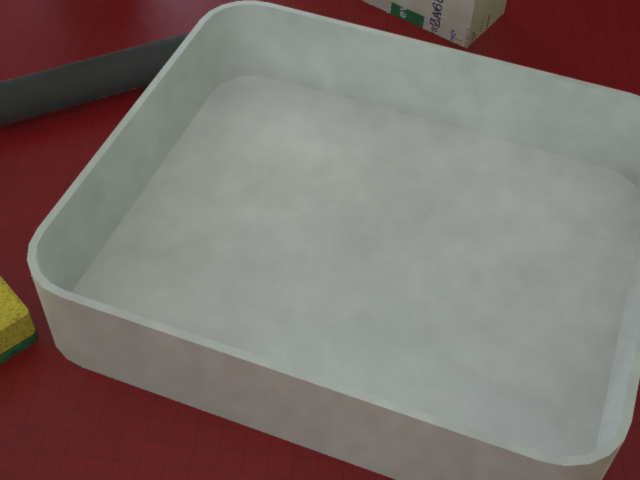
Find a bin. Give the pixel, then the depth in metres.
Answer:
(363, 249), 0.500 metres

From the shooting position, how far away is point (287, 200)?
523 mm

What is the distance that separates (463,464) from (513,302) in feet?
0.392

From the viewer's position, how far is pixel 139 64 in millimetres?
568

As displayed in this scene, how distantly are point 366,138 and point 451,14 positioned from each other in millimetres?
118

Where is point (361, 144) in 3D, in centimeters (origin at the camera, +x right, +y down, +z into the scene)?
(2.5, -5.7, 55.4)

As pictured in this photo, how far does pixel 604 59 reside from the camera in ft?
2.025

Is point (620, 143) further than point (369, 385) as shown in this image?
Yes

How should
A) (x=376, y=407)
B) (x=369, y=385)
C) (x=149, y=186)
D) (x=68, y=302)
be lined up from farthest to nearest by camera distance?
(x=149, y=186) → (x=369, y=385) → (x=68, y=302) → (x=376, y=407)

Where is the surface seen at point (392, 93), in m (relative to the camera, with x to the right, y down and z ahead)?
(0.044, -0.089, 0.564)

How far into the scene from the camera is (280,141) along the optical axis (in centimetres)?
55.4

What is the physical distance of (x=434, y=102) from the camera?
1.829 feet

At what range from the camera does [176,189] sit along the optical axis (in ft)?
1.726

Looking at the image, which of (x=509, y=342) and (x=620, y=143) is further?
(x=620, y=143)

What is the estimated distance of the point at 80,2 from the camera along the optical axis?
25.35 inches

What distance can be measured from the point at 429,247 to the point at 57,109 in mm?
243

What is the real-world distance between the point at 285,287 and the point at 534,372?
133 millimetres

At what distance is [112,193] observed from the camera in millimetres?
489
